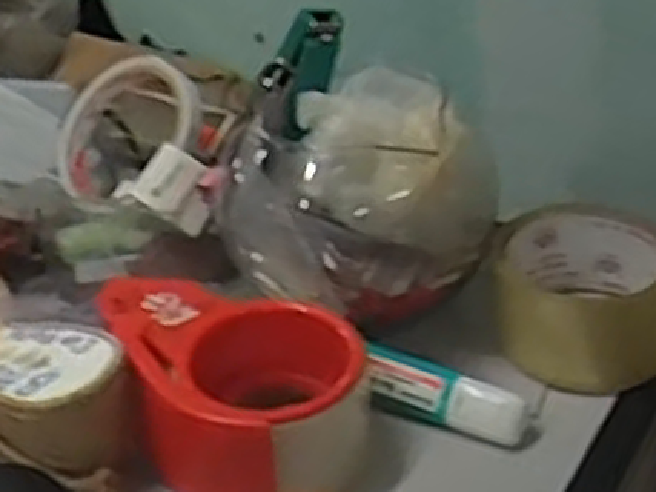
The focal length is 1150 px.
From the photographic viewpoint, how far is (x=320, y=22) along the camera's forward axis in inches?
22.32

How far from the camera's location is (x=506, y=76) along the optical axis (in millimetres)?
1477

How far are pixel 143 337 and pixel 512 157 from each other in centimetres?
111.1

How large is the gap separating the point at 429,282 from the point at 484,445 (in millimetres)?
86

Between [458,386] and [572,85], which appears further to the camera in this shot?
[572,85]

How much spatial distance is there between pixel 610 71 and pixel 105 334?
108.7cm

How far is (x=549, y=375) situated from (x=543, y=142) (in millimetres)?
1036

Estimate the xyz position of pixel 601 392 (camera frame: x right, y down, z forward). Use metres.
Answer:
(0.129, 0.069, 0.544)

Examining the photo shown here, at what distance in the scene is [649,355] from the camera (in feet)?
1.758

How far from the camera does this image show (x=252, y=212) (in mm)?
564

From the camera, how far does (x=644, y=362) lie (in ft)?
1.762

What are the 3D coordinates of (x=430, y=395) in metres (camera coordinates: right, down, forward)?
(0.048, 0.069, 0.539)

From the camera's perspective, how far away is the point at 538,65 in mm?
1472

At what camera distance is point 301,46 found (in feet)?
1.886

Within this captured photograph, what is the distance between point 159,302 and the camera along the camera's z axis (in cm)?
53.6

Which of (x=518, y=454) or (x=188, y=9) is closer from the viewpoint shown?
(x=518, y=454)

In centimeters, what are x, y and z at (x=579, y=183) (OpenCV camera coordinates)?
(34.8, -8.6, 158.6)

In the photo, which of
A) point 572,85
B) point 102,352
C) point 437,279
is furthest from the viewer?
point 572,85

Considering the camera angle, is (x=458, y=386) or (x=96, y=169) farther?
(x=96, y=169)

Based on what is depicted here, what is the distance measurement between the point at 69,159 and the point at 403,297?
0.727ft

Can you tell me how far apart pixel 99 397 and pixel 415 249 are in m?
0.161

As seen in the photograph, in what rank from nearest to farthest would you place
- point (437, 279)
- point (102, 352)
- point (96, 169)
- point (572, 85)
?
point (102, 352) < point (437, 279) < point (96, 169) < point (572, 85)

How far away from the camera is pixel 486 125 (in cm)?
152.8
